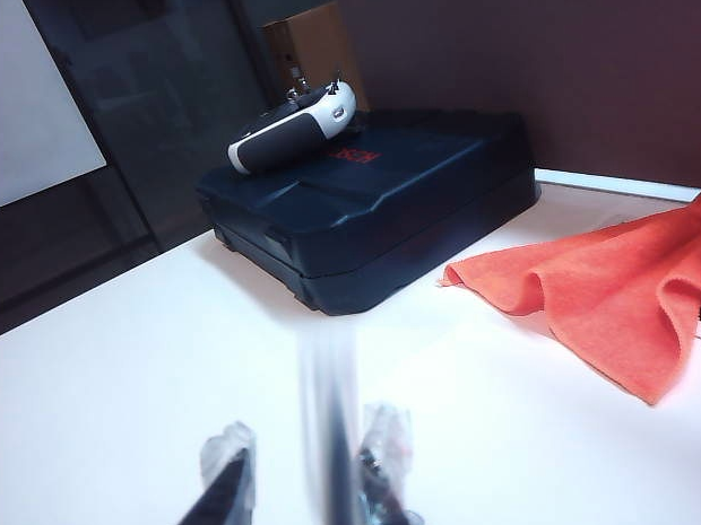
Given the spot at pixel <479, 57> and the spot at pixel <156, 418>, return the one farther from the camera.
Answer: The spot at pixel <479, 57>, by depth.
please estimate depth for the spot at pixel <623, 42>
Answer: Depth: 40.5 cm.
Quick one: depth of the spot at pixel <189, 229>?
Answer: Roughly 263.1 cm from the viewpoint.
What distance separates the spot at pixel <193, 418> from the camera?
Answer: 40.2 cm from the camera.
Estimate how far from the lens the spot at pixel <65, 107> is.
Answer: I'd say 201.0 cm.
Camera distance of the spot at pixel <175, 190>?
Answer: Estimated at 255.3 cm.
